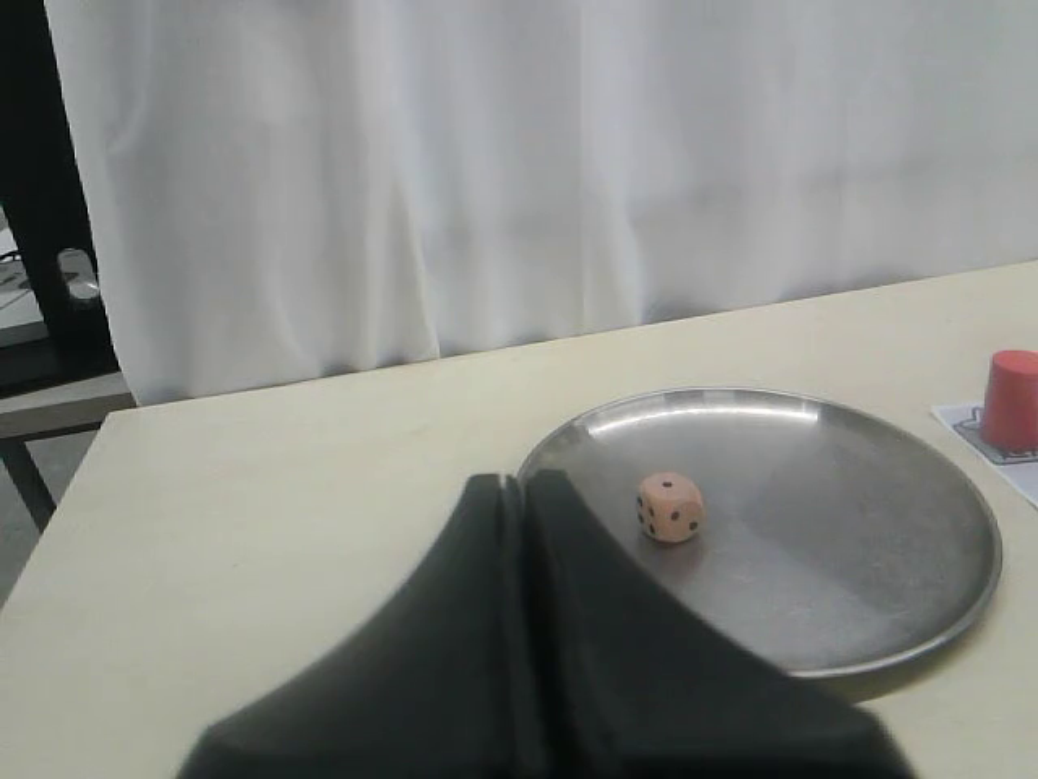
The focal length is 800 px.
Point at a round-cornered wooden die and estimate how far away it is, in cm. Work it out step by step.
Pixel: (672, 512)
Edges: (670, 473), (670, 542)
Span in the image = 542 − 473 = 69 px
True span ≈ 3.7 cm
Depth = focal length × true span / span in the image = 800 × 3.7 / 69 = 42.9 cm
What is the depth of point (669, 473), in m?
0.480
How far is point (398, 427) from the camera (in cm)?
59.2
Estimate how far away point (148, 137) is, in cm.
58.0
